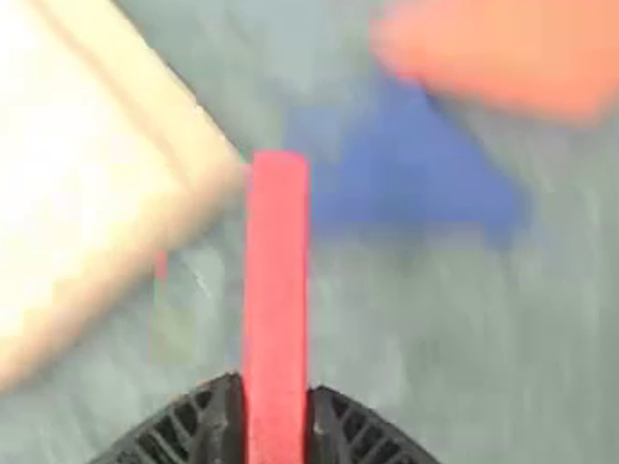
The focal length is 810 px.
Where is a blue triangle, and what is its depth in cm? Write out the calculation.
Location: (409, 171)
Edge pixels: (416, 232), (423, 90)
Span in the image = sqrt((423 - 416)**2 + (232 - 90)**2) = 142 px
Actual span ~ 3.3 cm
Distance = focal length * actual span / span in the image = 810 * 3.3 / 142 = 18.8 cm
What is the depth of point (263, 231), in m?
0.131
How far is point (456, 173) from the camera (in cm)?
19.2
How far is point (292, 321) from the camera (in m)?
0.127
